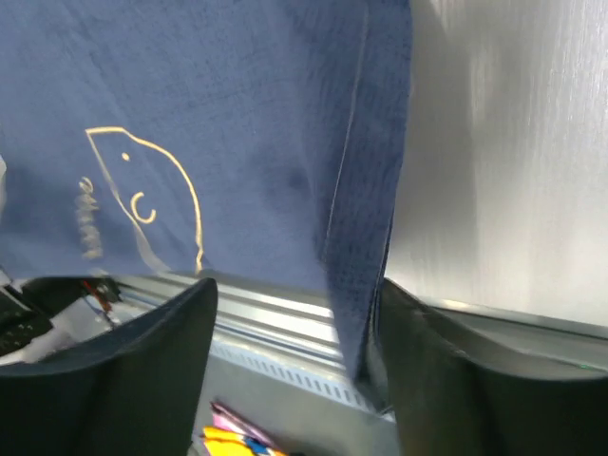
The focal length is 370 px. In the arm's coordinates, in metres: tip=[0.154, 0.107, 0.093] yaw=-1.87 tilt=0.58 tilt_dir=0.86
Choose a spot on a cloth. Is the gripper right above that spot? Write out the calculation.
Cloth: at (220, 135)
Where the gripper would land: (325, 246)
Offset right in the picture ≈ -0.104 m
Offset up in the picture ≈ 0.010 m
Picture right, in the arm's axes = (cos(yaw), sin(yaw)) = (cos(-1.87), sin(-1.87)) = (-0.295, -0.956)
Picture up, in the arm's axes = (-sin(yaw), cos(yaw)) = (0.956, -0.295)
Move = offset right × picture right + offset up × picture up = -0.104 × (-0.295, -0.956) + 0.010 × (0.956, -0.295) = (0.040, 0.096) m
Target = tip + move = (0.154, 0.107) + (0.040, 0.096) = (0.194, 0.203) m
Distance to move = √(0.040² + 0.096²) = 0.104 m
Lined up (within 0.02 m)? 0.104 ≥ 0.02, so no
